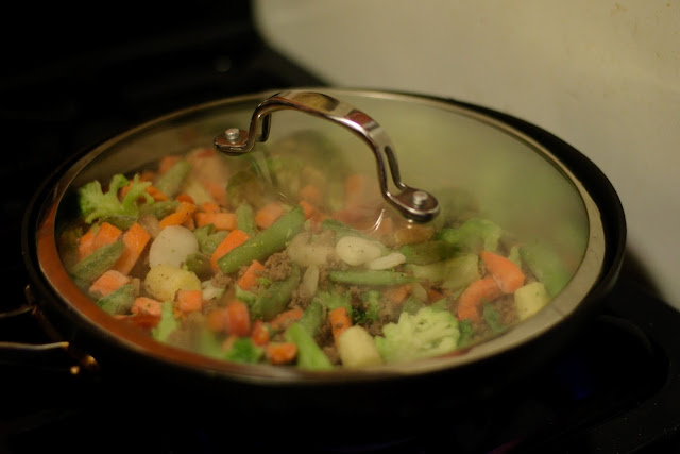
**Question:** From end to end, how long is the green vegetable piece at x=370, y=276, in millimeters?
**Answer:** Approximately 43 mm.

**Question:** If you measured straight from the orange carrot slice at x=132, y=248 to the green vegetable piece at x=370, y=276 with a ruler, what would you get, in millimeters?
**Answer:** About 123 mm.

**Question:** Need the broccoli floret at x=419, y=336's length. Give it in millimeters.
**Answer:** Somewhere around 37 mm.

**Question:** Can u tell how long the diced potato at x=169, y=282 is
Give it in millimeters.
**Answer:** It's about 27 mm long.

